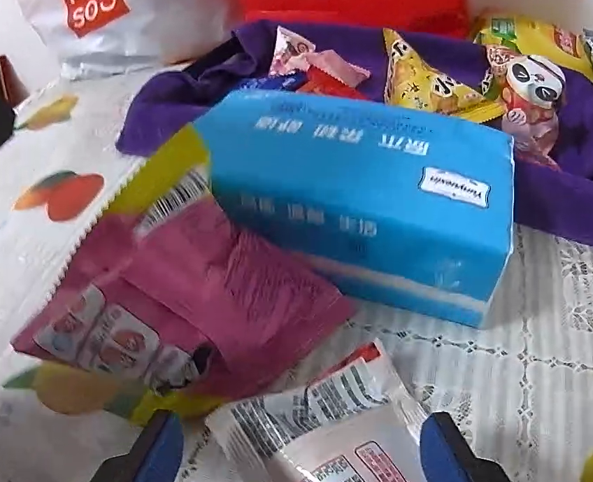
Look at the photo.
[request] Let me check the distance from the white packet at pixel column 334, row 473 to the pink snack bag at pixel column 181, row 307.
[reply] ~6.9 centimeters.
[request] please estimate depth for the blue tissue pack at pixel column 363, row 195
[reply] ~15.8 centimeters.
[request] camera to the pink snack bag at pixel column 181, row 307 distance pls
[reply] ~13.0 centimeters.
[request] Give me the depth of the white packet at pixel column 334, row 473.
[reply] ~11.1 centimeters.
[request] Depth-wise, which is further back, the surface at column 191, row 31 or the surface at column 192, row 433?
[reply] The surface at column 191, row 31.
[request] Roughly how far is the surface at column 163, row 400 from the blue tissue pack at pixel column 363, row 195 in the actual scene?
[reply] ~10.9 centimeters.
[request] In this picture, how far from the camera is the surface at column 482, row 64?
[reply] ~35.1 centimeters.
